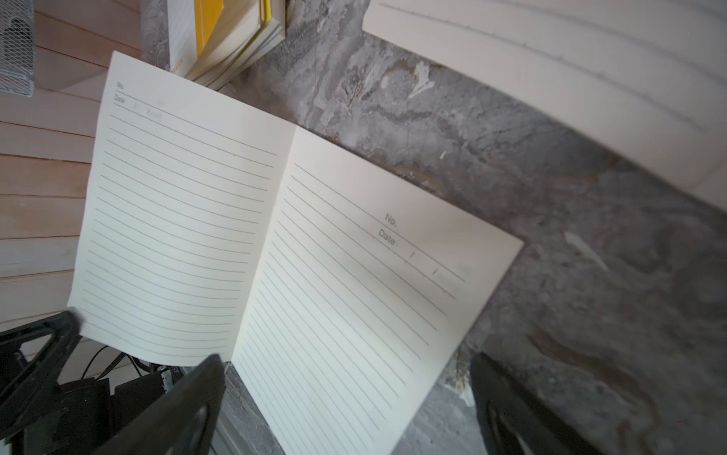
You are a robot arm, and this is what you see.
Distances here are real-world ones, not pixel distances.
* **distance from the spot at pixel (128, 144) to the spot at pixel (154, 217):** 4.6 cm
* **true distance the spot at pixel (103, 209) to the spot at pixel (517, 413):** 24.9 cm
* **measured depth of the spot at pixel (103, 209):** 17.6 cm
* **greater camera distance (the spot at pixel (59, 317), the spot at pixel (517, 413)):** the spot at pixel (59, 317)
